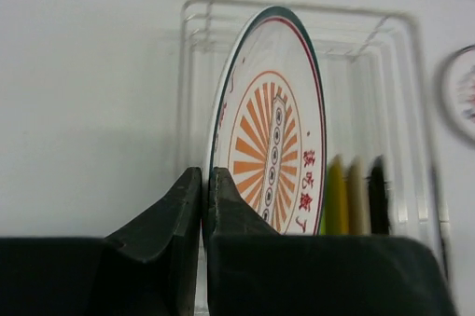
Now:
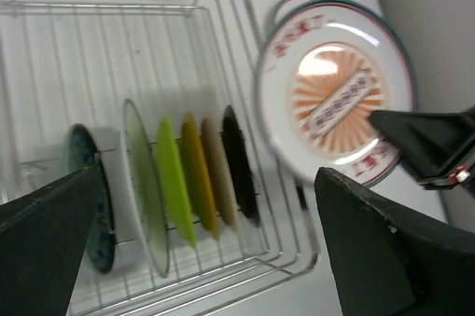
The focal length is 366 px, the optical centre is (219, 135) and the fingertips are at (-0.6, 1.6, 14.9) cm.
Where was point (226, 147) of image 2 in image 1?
[370, 195]
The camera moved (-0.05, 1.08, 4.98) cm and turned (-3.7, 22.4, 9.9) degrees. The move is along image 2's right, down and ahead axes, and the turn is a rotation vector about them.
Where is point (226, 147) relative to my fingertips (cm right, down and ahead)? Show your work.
In image 1: (370, 195)
Lens distortion: small
With the camera's turn undone = (370, 195) rotated by (3.7, -22.4, -9.9) degrees = (225, 154)
Disparity in y = 154 − 147 = 7 px, too small to triangulate
Estimated depth ≈ 39.0 cm
Right of the camera = (x − centre x) × depth ÷ focal length = (226 − 219) × 39.0 ÷ 366 = 0.7 cm
Down from the camera = (y − centre y) × depth ÷ focal length = (147 − 135) × 39.0 ÷ 366 = 1.3 cm
Offset = (right, down, depth) − fingertips = (0.7, 1.3, 39.0) − (-0.6, 1.6, 14.9) = (1.3, -0.3, 24.1) cm
Is that point where the fingertips would close? no
